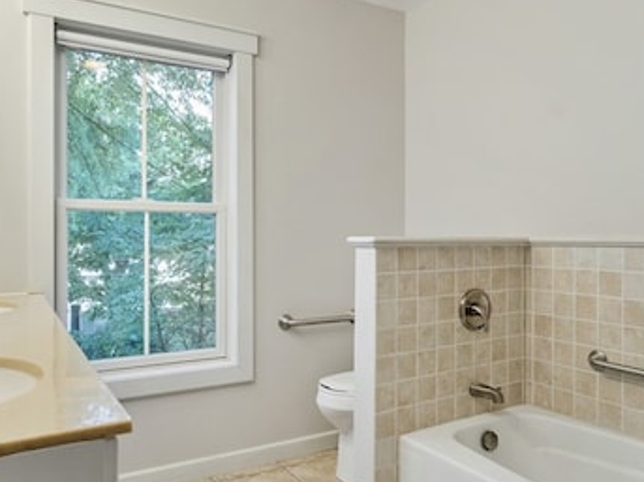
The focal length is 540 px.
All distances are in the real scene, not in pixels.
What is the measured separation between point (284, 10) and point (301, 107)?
493mm

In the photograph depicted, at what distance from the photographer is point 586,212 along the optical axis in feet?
7.23

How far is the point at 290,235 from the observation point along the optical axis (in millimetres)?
2763

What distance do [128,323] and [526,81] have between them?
84.3 inches

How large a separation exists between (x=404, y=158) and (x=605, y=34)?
48.6 inches

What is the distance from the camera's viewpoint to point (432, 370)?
6.66 feet

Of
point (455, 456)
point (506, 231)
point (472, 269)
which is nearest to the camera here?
point (455, 456)

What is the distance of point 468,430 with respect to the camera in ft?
6.53

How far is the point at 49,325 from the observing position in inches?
56.9

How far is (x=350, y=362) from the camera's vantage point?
9.54ft

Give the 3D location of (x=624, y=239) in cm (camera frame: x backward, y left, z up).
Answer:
(-201, -114, 1)

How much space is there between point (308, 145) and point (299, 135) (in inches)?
2.7

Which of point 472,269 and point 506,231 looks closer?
point 472,269

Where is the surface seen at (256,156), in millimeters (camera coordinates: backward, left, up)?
(-2678, 320, 412)

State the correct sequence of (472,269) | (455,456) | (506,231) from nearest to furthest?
1. (455,456)
2. (472,269)
3. (506,231)

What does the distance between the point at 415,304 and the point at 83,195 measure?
5.02 feet

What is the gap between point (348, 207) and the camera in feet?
9.66

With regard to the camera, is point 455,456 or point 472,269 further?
point 472,269

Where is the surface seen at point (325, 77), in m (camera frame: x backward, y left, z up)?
(-2.89, -0.02, 0.86)

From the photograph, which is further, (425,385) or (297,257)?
(297,257)

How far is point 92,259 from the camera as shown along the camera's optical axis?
244 cm

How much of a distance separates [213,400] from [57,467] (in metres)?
1.89

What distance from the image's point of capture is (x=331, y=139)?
9.49 ft
